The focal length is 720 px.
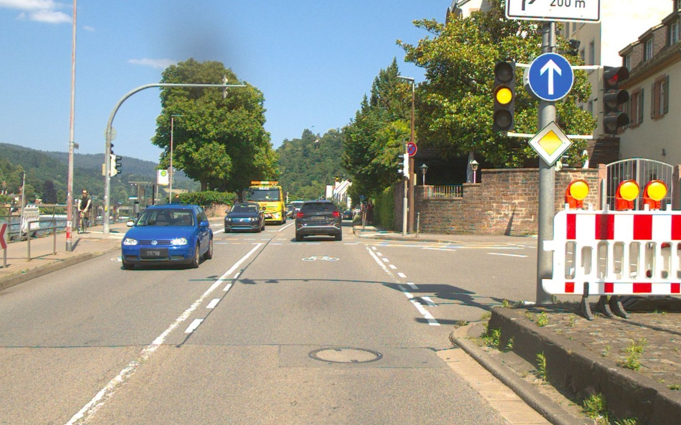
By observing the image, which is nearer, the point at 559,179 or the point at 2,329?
the point at 2,329

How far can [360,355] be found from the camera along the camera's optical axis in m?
7.39

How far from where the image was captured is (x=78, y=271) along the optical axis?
49.7ft

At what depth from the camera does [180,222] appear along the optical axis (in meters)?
17.1

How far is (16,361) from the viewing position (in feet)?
22.5

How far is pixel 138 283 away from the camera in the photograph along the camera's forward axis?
13.1 metres

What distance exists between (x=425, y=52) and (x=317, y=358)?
2786 cm

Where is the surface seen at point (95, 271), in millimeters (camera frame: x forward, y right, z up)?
(15293, -5223, -1189)

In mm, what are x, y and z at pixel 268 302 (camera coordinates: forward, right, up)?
(10802, -1082, -1294)

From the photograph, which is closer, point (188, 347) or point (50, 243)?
point (188, 347)

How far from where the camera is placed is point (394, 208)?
3966cm

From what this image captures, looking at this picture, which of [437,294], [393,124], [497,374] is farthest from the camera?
[393,124]

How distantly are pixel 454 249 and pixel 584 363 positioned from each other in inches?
614

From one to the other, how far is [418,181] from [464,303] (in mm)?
25447

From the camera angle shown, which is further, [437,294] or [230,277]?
[230,277]

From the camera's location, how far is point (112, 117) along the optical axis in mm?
30815

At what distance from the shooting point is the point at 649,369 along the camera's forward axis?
498cm

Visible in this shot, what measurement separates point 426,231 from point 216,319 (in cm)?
2186

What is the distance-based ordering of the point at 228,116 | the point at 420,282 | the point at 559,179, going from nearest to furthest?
the point at 420,282
the point at 559,179
the point at 228,116

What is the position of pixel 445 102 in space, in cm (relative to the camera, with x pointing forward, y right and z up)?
(3030, 442, 442)

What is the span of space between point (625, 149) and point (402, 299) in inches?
1063

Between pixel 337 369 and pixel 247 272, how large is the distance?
27.8 feet

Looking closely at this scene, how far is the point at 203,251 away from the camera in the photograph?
57.2 ft
